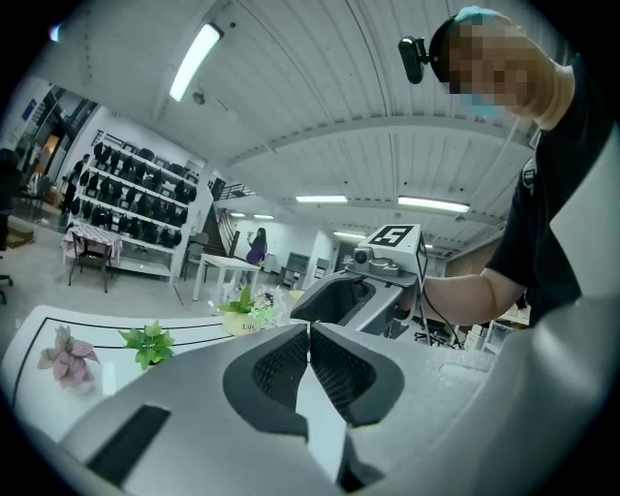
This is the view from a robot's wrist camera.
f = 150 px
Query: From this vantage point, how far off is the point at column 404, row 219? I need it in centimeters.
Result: Approx. 352.5 centimeters
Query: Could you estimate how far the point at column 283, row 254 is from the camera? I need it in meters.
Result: Approx. 5.456 meters
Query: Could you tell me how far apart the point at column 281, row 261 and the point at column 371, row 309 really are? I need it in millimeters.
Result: Approx. 5433 millimeters
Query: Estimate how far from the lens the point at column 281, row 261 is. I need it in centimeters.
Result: Approx. 544.1 centimeters
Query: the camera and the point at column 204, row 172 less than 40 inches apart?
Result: No
